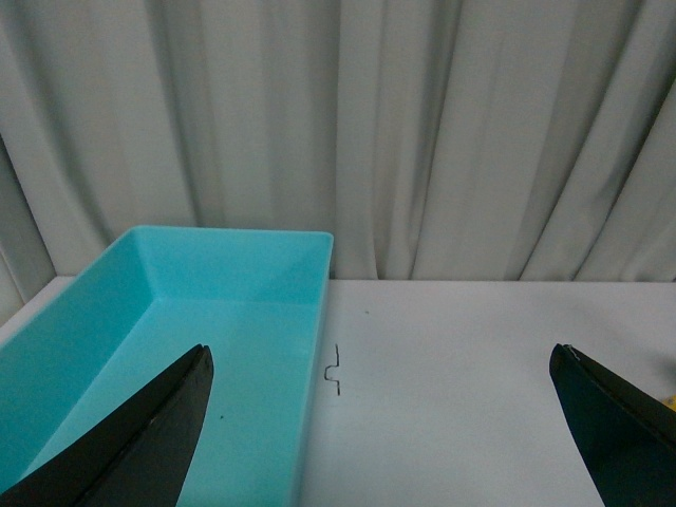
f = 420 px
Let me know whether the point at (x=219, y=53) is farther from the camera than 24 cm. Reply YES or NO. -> YES
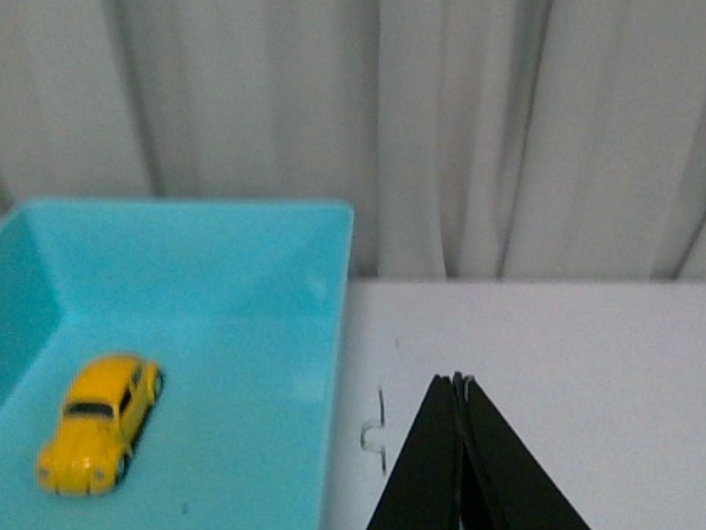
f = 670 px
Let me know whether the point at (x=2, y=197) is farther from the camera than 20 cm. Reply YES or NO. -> YES
